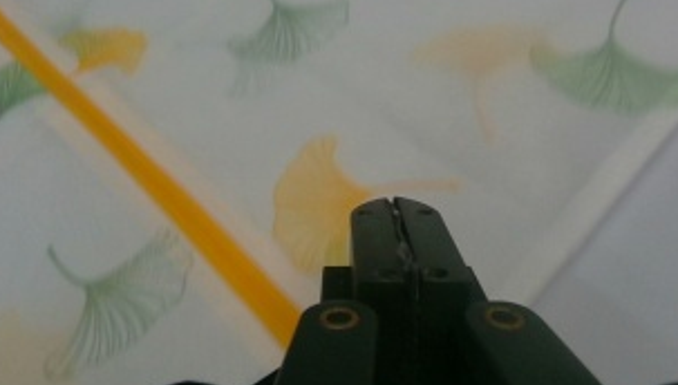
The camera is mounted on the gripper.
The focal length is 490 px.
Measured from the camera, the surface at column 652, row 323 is 130 millimetres away.
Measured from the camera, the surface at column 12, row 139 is 211 millimetres away.
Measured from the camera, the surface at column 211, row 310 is 153 millimetres away.
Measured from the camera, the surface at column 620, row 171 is 154 millimetres away.
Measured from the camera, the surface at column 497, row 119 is 172 millimetres away.
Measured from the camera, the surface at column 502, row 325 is 66 millimetres away.
